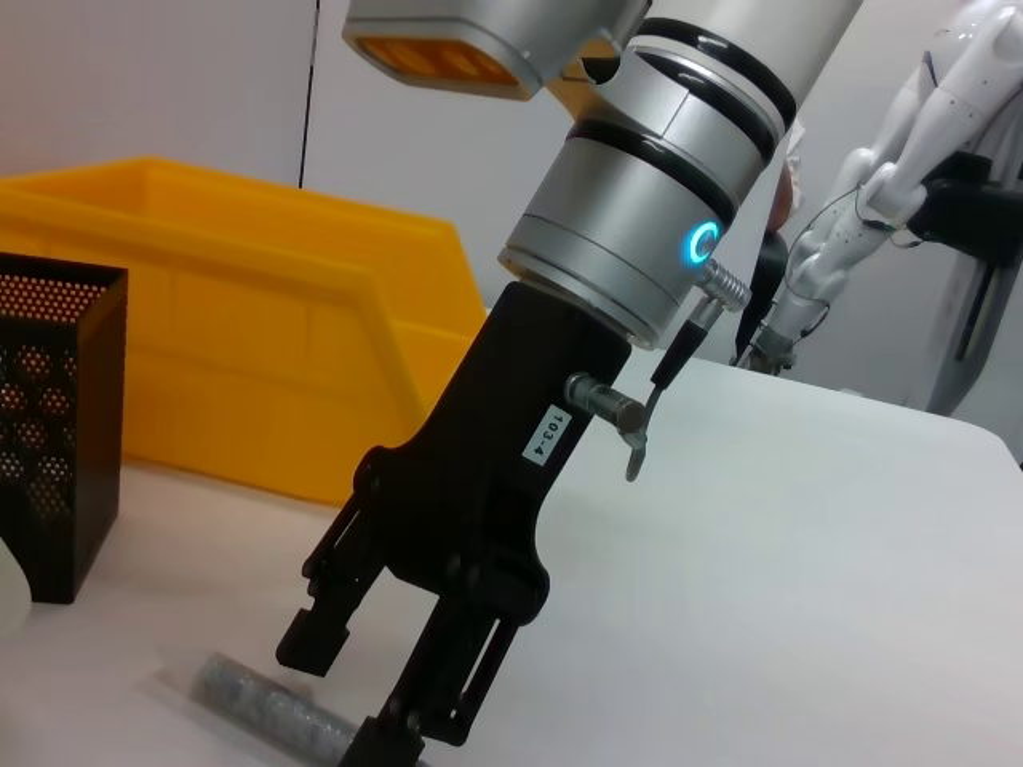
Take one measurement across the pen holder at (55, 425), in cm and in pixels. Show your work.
True size ≈ 13.0 cm
Opposite edges: (63, 262), (63, 603)
Apparent size = 603 − 262 = 341 px
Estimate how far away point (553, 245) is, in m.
0.286
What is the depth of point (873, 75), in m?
2.283
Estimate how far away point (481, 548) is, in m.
0.279
